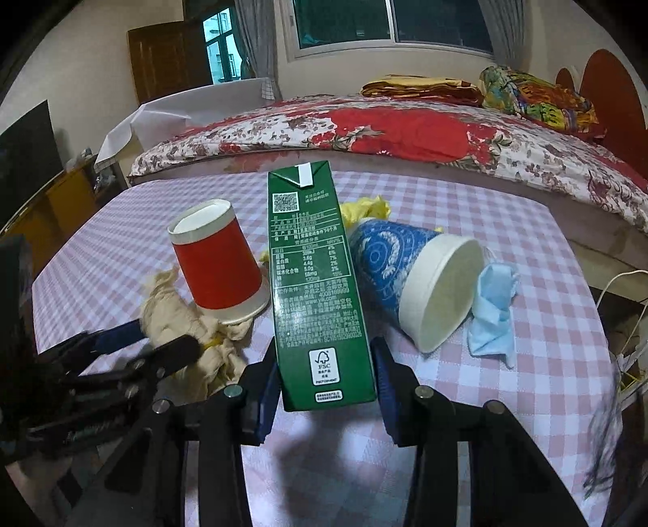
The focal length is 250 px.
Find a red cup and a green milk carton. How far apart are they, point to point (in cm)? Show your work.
Red cup: at (218, 264), depth: about 16.0 cm
Green milk carton: at (316, 283), depth: about 10.8 cm
Difference across the image: about 7.1 cm
Depth difference = 16.0 - 10.8 = 5.2 cm
Straight-line distance = sqrt(difference across the image^2 + depth difference^2) = sqrt(7.1^2 + 5.2^2) = 8.8 cm
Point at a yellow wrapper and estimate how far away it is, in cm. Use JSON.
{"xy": [364, 206], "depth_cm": 19.0}
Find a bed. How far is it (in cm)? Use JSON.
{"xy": [405, 134], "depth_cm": 35.0}
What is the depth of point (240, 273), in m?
0.172
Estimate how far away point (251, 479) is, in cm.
10.2
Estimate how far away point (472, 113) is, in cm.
46.1
